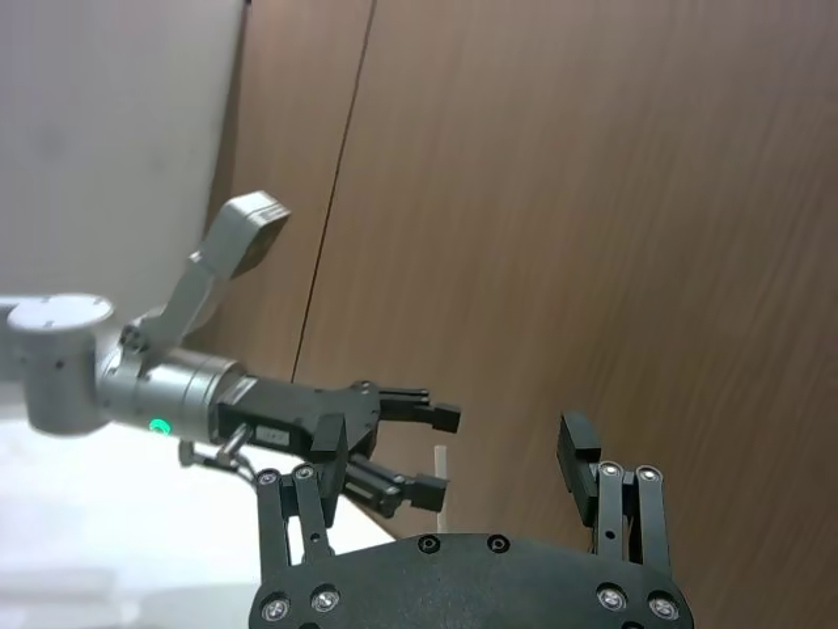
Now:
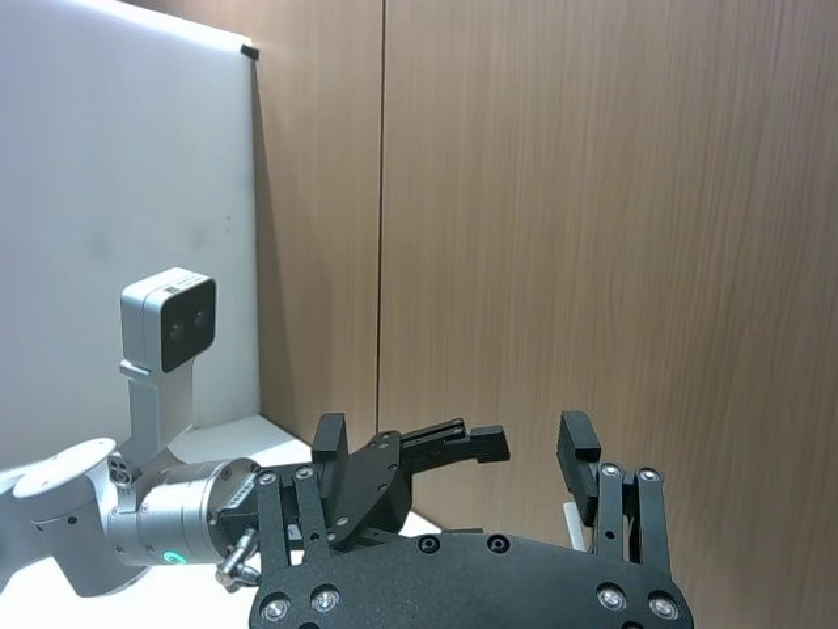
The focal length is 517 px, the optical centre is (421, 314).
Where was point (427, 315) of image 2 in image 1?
[361, 278]
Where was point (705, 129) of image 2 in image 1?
[631, 142]
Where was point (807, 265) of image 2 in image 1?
[690, 276]
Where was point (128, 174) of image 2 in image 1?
[94, 83]
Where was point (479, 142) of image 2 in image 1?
[440, 121]
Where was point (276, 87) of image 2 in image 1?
[264, 35]
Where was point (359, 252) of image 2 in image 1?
[310, 208]
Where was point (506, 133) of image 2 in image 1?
[464, 116]
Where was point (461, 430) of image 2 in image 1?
moved
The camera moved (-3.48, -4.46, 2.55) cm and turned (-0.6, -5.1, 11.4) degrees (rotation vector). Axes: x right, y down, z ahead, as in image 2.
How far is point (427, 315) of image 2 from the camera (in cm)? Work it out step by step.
Match in image 1: (361, 278)
Lens distortion: small
Without the rotation = (361, 278) rotated by (0.6, 5.1, -11.4) degrees = (401, 281)
Disparity in y = 281 - 315 = -34 px
Pixels from centre = 281 - 314 = -33 px
Depth = (focal length × move down - pixels from centre × move ahead) / disparity = (517 × (-4.46) - (-33) × 2.55) / (-34) = (-2305.82 - (-84.15)) / (-34) = -2221.67 / (-34) = 65.3 cm
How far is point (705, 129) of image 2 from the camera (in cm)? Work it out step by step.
Match in image 1: (631, 142)
Lens distortion: small
Without the rotation = (631, 142) rotated by (0.6, 5.1, -11.4) degrees = (646, 85)
Disparity in x = 646 - 705 = -59 px
Pixels from centre = 646 - 421 = 225 px
Depth = (focal length × move right - pixels from centre × move ahead) / disparity = (517 × (-3.48) - 225 × 2.55) / (-59) = (-1799.16 - 573.75) / (-59) = -2372.91 / (-59) = 40.2 cm
